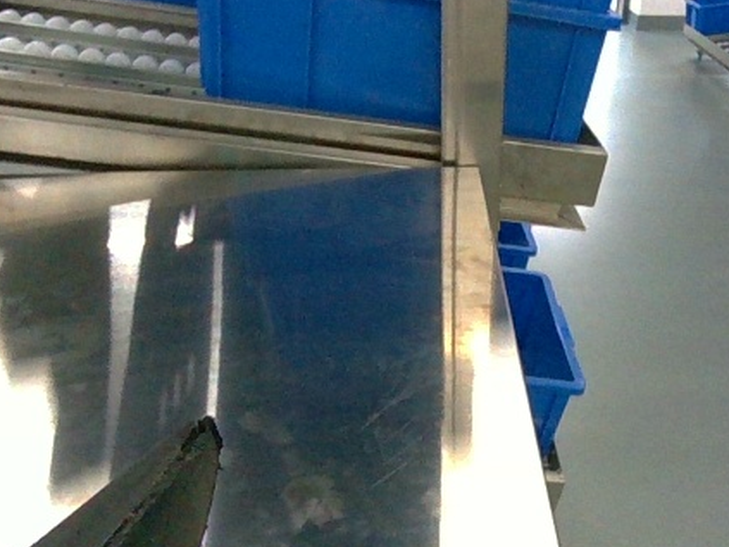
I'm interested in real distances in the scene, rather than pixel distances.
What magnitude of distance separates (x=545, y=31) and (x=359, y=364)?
48.5 cm

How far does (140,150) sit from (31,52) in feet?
1.03

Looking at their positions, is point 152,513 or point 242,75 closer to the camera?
point 152,513

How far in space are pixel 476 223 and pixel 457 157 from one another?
5.30 inches

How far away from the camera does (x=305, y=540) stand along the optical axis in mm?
330

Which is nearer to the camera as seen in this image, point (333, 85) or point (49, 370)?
point (49, 370)

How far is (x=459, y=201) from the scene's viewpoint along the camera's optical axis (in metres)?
0.67

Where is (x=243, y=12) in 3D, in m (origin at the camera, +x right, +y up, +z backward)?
(-0.132, 0.288, -0.779)

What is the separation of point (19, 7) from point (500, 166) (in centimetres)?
89.4

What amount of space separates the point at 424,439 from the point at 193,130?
1.726 feet

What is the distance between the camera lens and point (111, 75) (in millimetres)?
971

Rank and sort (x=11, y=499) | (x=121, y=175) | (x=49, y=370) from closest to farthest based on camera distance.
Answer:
1. (x=11, y=499)
2. (x=49, y=370)
3. (x=121, y=175)

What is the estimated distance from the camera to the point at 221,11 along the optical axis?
2.563ft

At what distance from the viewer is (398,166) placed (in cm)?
76.2

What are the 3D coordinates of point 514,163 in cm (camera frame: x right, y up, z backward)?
(17.6, 12.9, -79.7)

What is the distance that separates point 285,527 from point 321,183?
44.2cm

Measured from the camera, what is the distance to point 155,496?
0.09m

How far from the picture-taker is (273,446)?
1.276 feet

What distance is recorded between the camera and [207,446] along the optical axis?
0.10 meters

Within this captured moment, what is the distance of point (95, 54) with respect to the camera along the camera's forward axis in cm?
99.7

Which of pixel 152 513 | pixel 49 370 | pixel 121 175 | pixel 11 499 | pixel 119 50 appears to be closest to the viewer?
pixel 152 513

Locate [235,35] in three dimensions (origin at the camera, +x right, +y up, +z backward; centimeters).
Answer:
(-14.4, 26.8, -79.4)

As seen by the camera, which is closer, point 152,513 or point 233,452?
point 152,513
